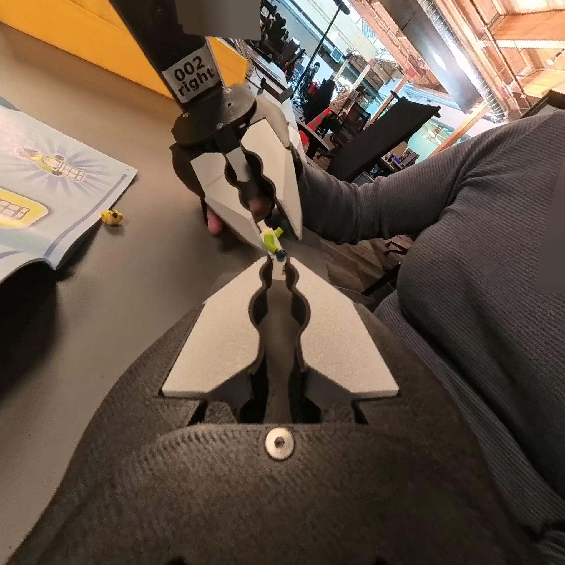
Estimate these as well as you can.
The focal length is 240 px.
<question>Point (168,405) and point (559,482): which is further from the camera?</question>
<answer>point (559,482)</answer>
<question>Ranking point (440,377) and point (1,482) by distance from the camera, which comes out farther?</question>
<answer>point (440,377)</answer>
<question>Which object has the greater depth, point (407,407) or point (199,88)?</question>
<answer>point (199,88)</answer>
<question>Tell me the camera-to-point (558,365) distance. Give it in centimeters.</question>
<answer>17.6 centimeters</answer>
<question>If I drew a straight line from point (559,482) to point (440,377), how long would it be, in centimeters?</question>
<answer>9.6 centimeters</answer>
